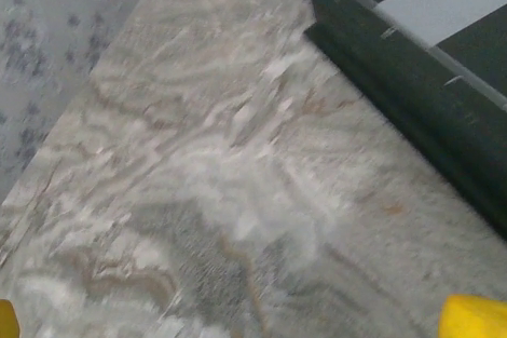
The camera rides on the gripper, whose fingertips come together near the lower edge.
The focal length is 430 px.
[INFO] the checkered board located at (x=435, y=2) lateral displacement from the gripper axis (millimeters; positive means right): +91
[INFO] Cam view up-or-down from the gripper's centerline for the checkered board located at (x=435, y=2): up
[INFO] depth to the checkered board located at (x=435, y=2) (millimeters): 183
